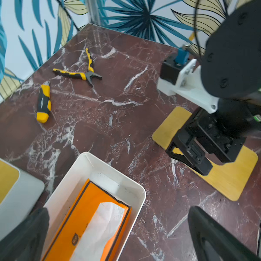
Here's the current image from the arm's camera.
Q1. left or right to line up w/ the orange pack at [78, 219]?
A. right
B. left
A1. B.

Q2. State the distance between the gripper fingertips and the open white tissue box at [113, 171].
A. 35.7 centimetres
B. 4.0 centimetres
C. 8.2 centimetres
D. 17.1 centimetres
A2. D.

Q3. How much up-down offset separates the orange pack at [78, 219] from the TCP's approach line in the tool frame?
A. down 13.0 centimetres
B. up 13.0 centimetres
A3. A.

